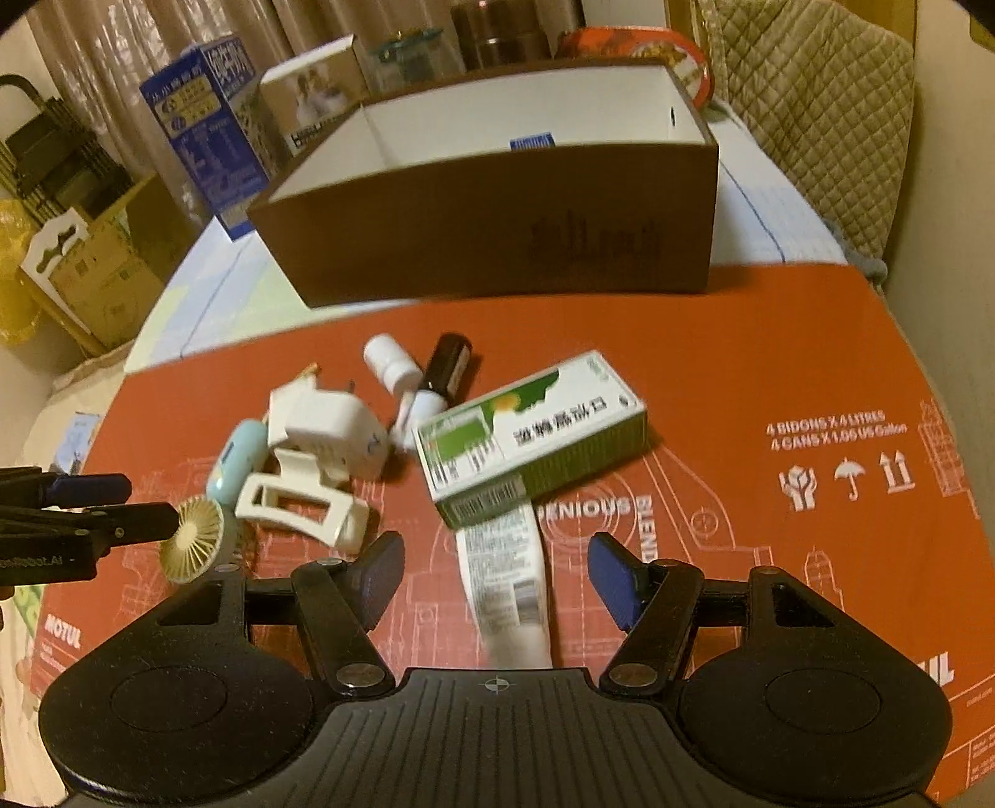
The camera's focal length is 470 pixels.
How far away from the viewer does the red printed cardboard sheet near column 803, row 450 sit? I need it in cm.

About 22.7 centimeters.

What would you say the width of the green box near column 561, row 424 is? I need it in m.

About 0.062 meters.

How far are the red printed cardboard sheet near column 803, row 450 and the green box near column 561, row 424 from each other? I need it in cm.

About 14.6 centimeters.

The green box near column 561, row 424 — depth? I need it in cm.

About 23.1 centimeters.

